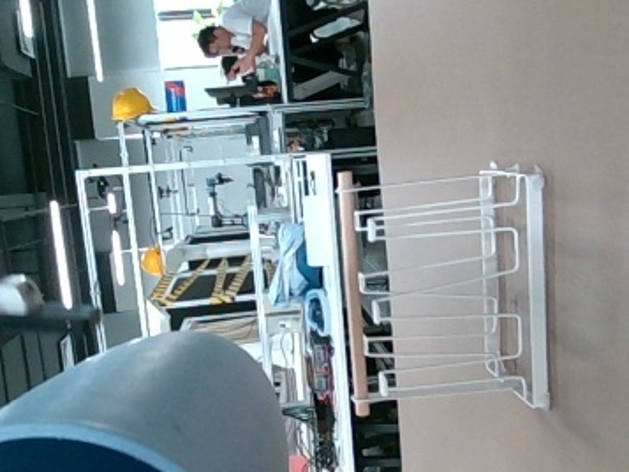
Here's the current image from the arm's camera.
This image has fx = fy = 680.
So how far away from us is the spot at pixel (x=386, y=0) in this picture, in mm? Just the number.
1273
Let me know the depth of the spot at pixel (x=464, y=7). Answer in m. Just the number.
0.83
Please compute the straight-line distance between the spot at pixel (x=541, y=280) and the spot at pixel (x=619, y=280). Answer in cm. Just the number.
15
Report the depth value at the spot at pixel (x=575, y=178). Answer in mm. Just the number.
583
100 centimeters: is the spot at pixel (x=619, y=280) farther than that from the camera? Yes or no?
No.
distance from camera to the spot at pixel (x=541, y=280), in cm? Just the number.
67
